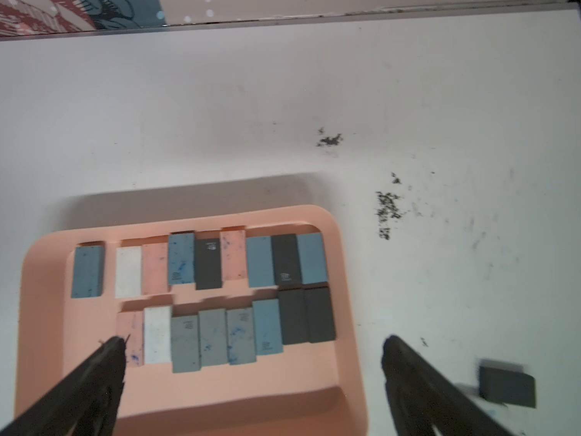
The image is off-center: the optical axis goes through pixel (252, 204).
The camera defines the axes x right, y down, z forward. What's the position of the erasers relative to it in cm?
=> [-3.7, 11.3, 23.5]
